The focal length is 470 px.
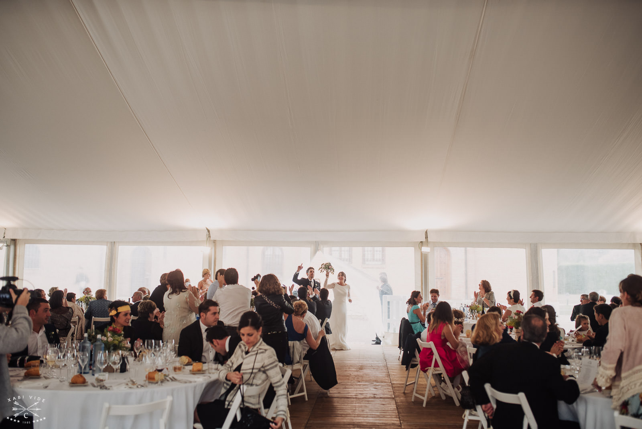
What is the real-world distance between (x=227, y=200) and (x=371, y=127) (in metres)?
3.52

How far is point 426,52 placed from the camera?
566 cm

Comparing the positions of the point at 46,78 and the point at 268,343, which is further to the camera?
the point at 46,78

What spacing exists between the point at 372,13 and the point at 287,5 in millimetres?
954

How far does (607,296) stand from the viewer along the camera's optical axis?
1027 cm

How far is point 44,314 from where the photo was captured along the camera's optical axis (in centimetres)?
391

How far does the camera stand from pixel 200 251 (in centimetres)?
1104

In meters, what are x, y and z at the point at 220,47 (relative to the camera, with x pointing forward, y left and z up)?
(5.73, 1.24, 2.06)

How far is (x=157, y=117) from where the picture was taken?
6898mm

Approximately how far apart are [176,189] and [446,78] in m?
5.25

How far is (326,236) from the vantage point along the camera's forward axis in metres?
10.5

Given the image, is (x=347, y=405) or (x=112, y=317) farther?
(x=347, y=405)

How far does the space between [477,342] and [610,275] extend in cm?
806

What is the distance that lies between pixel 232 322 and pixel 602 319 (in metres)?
4.14

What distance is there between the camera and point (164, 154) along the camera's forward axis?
7.62 meters

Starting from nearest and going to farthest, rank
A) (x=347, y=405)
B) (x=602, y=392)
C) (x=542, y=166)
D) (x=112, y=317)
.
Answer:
(x=602, y=392) → (x=112, y=317) → (x=347, y=405) → (x=542, y=166)

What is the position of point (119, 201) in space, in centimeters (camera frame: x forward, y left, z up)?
(916, 397, 26)

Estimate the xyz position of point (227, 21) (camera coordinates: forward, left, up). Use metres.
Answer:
(5.43, 1.09, 2.25)

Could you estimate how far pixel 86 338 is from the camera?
3.48 meters

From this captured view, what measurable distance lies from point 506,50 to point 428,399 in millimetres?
4223

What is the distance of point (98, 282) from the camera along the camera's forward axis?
11297 millimetres

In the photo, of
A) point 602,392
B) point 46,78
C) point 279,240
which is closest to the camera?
point 602,392
